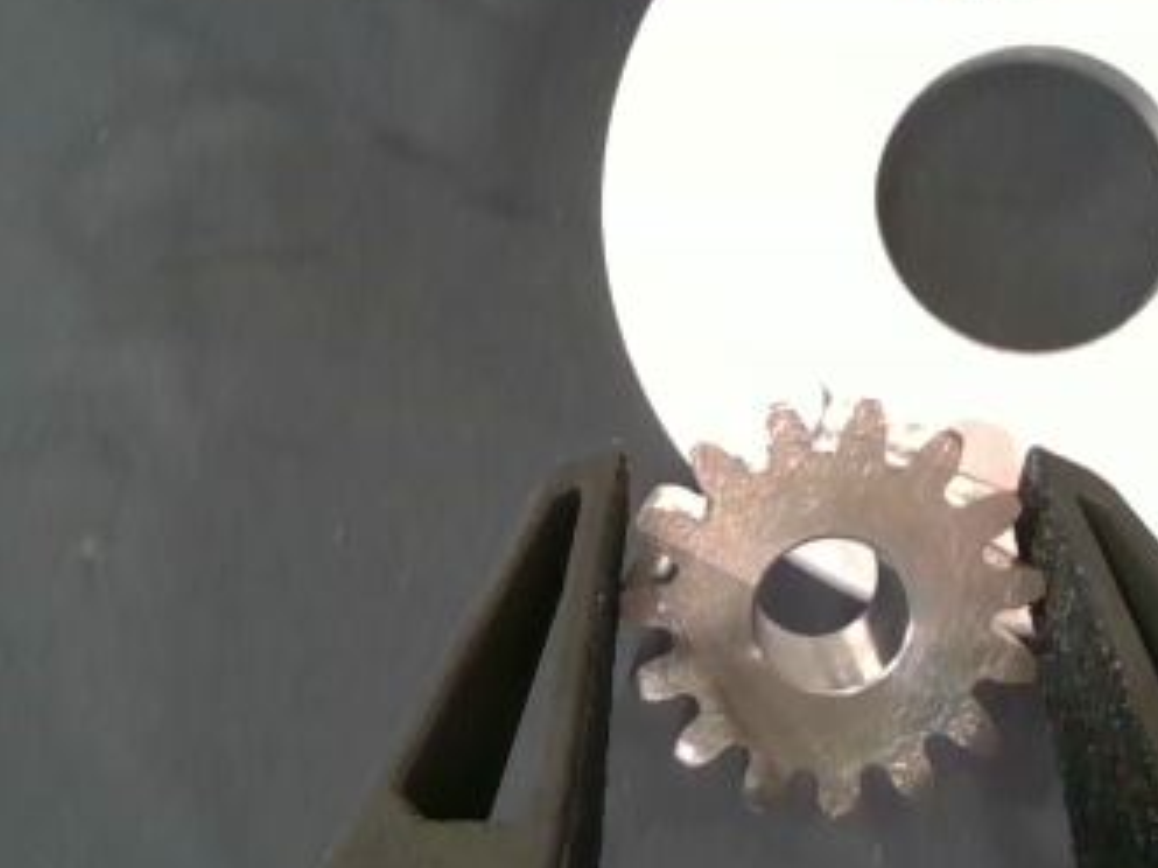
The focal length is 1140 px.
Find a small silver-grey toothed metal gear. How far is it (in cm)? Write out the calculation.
Position in the image: (837, 701)
Edges: (785, 408), (874, 765)
Size in the image = √((874 - 785)² + (765 - 408)²) = 368 px
True size ≈ 3.6 cm
Depth = focal length × true size / size in the image = 1140 × 3.6 / 368 = 11.2 cm
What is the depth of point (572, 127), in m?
0.186
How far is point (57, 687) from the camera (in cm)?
19.1
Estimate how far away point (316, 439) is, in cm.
18.8
